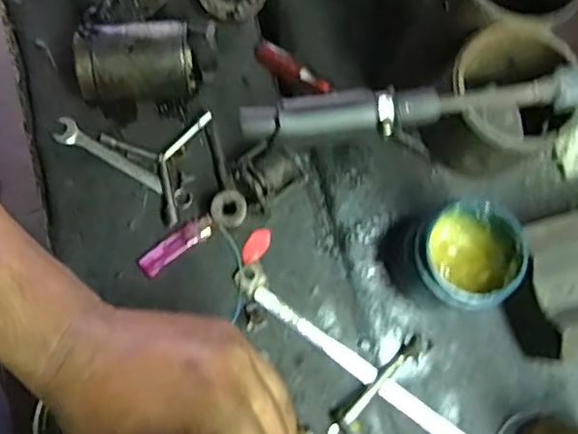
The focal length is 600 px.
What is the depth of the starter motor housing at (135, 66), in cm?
62.4
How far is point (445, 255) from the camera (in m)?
0.508
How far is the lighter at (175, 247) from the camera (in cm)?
61.1
